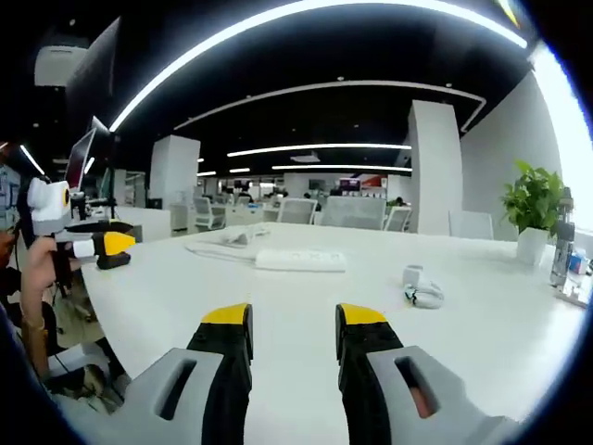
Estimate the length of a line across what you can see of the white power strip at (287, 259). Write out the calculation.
Physical size ≈ 20.2 cm
Endpoints: (255, 259), (346, 261)
Size in pixels = √((346 − 255)² + (261 − 259)²) = 91 px
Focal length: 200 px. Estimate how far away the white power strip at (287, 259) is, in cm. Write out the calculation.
Depth = focal length × physical size ÷ size in pixels = 200 × 20.2 ÷ 91 = 44.4 cm
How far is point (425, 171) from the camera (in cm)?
232.9
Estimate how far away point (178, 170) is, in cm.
388.4
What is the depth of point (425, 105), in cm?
217.5
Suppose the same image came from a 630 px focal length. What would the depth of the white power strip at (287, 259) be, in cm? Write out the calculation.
Depth = focal length × physical size ÷ size in pixels = 630 × 20.2 ÷ 91 = 139.8 cm
